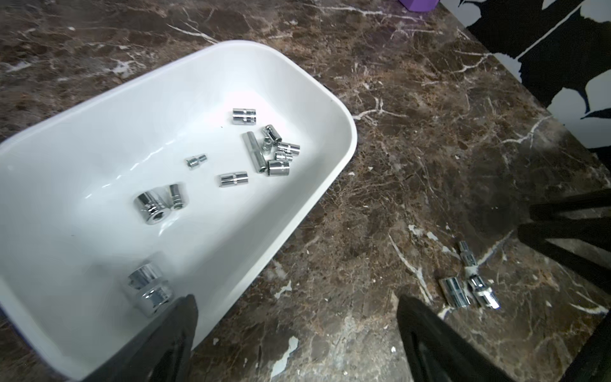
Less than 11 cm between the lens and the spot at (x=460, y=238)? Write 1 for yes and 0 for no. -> 0
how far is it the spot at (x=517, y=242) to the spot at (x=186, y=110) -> 41.3 cm
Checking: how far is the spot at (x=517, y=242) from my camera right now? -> 26.8 cm
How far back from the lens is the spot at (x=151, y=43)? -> 27.7 cm
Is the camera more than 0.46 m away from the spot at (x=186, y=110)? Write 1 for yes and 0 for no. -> 0
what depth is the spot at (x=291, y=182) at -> 22.6 cm
